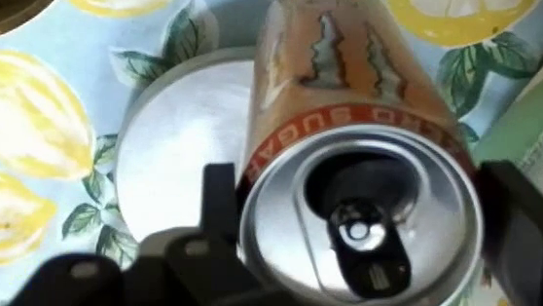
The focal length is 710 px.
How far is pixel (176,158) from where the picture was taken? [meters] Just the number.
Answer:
0.371
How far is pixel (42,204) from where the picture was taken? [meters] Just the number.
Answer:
0.418
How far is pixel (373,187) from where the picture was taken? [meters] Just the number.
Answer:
0.163
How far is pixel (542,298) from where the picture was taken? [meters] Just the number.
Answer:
0.138
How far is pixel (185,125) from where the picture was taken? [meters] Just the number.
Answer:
0.363
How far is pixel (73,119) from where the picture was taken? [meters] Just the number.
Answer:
0.389
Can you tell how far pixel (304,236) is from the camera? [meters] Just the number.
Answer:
0.166
